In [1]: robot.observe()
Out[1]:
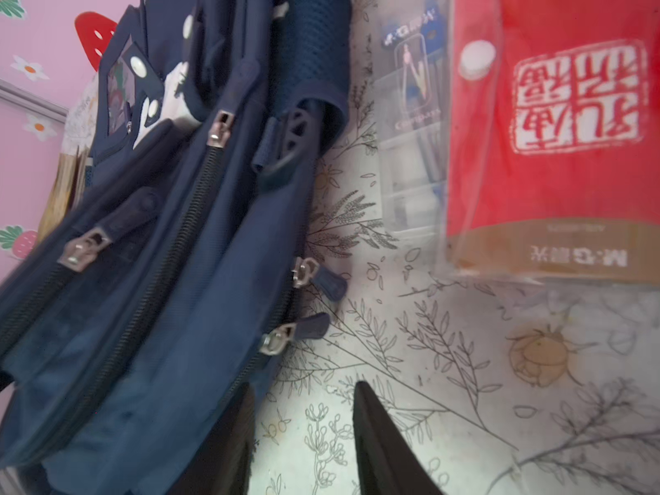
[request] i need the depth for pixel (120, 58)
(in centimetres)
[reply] 26.7 cm.
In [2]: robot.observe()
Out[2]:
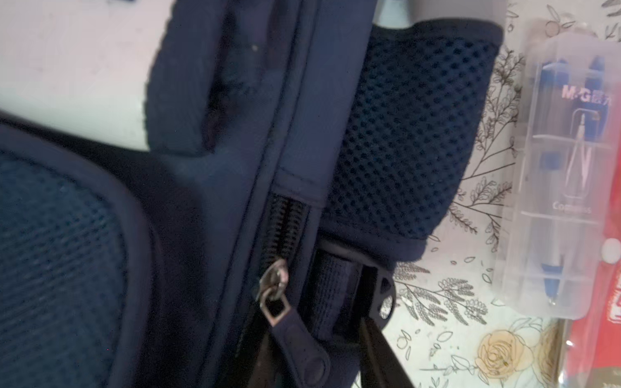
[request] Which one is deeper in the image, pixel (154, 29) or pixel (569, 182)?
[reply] Pixel (569, 182).
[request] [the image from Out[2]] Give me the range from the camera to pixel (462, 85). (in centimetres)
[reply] 8.1 cm.
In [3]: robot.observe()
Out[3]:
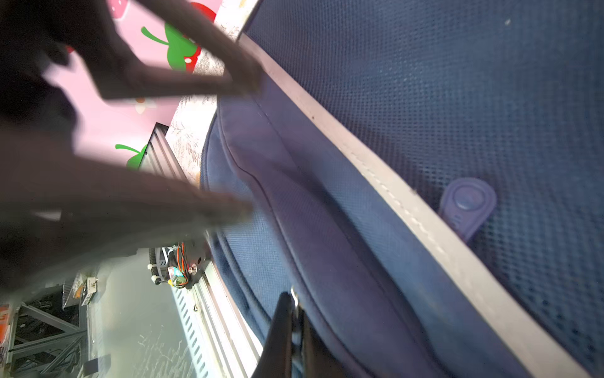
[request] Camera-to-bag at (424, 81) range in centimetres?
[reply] 8.0 cm.
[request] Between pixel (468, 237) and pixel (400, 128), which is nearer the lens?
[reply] Pixel (468, 237).
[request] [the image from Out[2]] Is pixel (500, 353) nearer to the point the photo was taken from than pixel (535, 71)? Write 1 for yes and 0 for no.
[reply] 0
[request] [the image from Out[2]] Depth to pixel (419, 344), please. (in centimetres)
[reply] 15.0 cm.
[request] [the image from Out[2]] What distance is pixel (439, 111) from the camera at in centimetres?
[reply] 8.3 cm.
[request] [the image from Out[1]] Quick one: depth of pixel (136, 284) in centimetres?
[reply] 10.6 cm.
